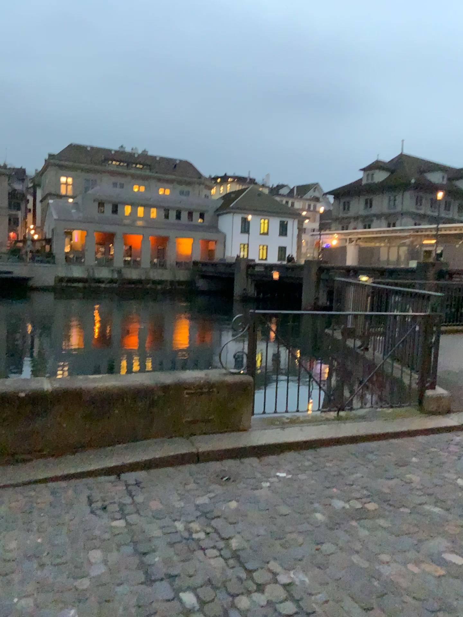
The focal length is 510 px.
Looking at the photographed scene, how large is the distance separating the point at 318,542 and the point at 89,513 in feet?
4.28

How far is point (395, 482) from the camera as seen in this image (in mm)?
3523

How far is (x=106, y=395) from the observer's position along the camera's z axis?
4.00 metres

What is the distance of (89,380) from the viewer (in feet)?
12.8

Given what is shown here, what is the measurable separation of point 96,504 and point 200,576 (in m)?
0.99

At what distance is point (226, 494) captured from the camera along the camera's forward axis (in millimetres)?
3266

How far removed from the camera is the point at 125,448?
3.92 meters

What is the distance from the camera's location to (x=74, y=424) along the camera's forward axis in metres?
3.91

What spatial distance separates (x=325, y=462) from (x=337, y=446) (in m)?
0.46

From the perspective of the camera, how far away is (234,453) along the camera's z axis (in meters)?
4.05

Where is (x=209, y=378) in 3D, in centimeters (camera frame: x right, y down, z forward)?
(-17, 65, 430)

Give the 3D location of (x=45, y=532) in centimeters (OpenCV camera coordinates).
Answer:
(-98, 122, 271)

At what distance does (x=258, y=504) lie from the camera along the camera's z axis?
3133mm

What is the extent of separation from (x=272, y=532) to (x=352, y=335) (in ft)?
8.47

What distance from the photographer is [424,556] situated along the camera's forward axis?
2555 millimetres

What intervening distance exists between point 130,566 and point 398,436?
2967 mm

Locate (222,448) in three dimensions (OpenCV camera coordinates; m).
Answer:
(-0.07, 1.18, 4.09)
